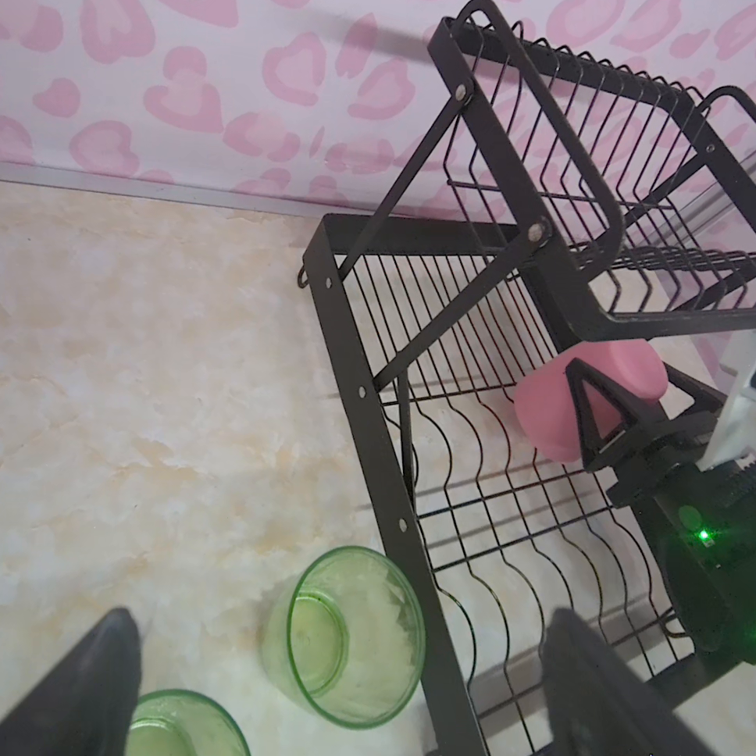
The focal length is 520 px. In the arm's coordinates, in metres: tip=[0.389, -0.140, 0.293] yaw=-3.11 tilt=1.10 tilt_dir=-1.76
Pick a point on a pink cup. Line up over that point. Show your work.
Pink cup: at (548, 407)
Spot straight below the gripper: (142, 697)
Error right in the picture ~ 0.285 m
Error up in the picture ~ 0.192 m
Picture right, in the arm's axes = (cos(yaw), sin(yaw)) = (cos(-3.11), sin(-3.11)) = (-1.000, -0.032)
Picture up, in the arm's axes = (-sin(yaw), cos(yaw)) = (0.032, -1.000)
Move = error right * picture right + error up * picture up = 0.285 * (-1.000, -0.032) + 0.192 * (0.032, -1.000) = (-0.279, -0.201) m
Target = tip + move = (0.389, -0.140) + (-0.279, -0.201) = (0.110, -0.341) m
Distance to move = sqrt((-0.279)**2 + (-0.201)**2) = 0.344 m
Lined up to begin with (within 0.02 m)? 0.344 >= 0.02, so no
